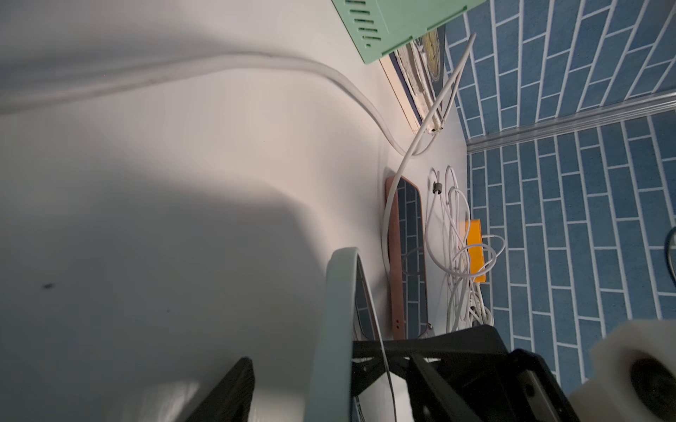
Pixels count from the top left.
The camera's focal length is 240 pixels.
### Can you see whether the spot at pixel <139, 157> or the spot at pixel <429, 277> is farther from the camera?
The spot at pixel <429, 277>

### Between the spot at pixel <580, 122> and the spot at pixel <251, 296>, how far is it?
895 mm

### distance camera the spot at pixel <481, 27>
448 mm

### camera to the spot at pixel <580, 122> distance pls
611 mm

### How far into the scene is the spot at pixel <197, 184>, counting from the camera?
87 mm

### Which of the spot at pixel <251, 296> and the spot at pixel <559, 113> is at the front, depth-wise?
The spot at pixel <251, 296>

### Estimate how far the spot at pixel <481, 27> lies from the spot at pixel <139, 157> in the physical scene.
610 mm

